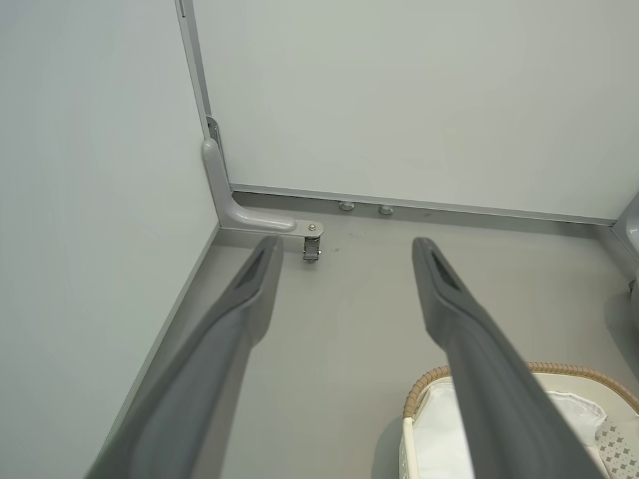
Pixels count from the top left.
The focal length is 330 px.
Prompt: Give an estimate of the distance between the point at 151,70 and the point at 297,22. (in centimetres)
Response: approx 25.8 centimetres

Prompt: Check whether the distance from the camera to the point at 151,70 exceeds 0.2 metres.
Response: Yes

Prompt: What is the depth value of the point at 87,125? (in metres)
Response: 0.299 metres, roughly.

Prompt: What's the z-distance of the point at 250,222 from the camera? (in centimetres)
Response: I'd estimate 64.4 centimetres.

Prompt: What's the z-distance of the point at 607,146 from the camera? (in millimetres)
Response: It's roughly 601 millimetres from the lens.

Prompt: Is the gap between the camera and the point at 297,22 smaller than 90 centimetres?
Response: Yes

